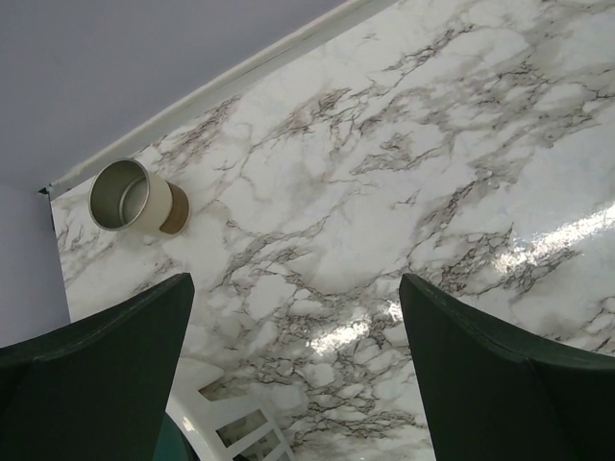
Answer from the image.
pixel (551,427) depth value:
6 centimetres
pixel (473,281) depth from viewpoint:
35 centimetres
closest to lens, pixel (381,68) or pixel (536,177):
pixel (536,177)
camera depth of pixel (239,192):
44 centimetres
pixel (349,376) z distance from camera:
36 centimetres
